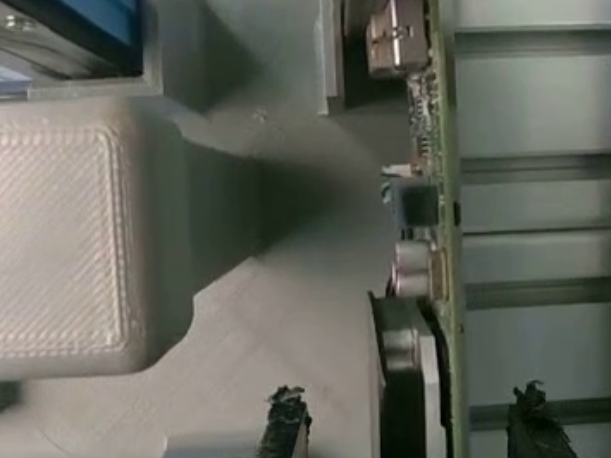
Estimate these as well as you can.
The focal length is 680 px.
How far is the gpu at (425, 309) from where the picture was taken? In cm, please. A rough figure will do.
about 14 cm

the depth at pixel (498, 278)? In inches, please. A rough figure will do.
about 8 in

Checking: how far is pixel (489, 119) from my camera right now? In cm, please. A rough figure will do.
about 21 cm

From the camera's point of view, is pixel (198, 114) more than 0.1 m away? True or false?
true

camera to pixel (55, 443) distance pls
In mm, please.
about 218 mm

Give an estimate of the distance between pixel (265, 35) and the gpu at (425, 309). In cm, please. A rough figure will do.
about 11 cm

